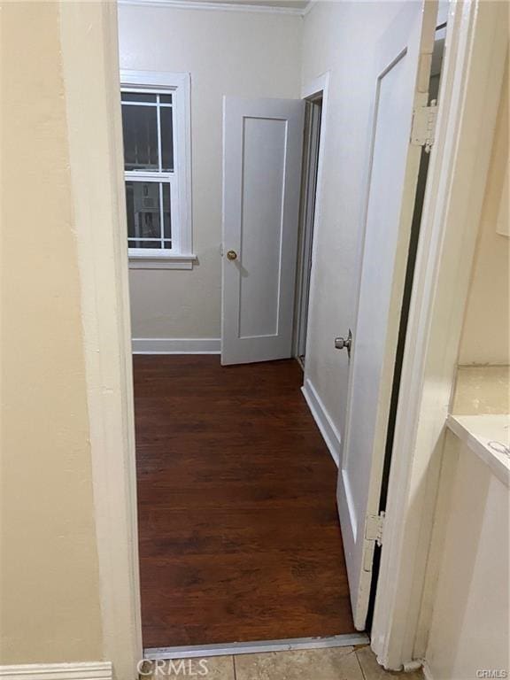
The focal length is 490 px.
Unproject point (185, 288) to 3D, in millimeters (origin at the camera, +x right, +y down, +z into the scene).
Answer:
(-573, -427, 4008)

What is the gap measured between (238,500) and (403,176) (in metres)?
1.62

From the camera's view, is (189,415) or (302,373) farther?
(302,373)

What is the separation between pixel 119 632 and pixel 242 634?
437mm

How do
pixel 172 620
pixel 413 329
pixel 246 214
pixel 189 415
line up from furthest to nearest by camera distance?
pixel 246 214, pixel 189 415, pixel 172 620, pixel 413 329

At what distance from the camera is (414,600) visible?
55.6 inches

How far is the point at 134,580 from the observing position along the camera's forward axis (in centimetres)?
134

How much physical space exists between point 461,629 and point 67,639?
3.46 feet

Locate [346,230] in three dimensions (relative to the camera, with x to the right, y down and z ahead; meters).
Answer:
(0.48, -0.57, 2.54)

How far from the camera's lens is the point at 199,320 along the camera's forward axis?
4090mm

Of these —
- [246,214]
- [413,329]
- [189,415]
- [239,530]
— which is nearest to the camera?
[413,329]

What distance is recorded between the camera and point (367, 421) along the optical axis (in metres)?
1.56

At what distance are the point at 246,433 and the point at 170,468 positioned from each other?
0.55m

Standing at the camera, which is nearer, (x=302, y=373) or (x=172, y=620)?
(x=172, y=620)

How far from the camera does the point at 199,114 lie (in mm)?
3645

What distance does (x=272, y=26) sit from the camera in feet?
11.5

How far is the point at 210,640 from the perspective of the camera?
1.56 metres

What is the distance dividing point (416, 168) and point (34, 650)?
1.63m

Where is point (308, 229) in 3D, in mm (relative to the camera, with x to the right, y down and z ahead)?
(428, -881, 3885)

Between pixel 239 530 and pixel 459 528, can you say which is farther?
pixel 239 530

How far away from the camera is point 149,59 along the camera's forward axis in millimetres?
3496

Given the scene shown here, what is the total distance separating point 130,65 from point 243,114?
918 mm

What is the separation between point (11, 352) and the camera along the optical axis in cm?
110
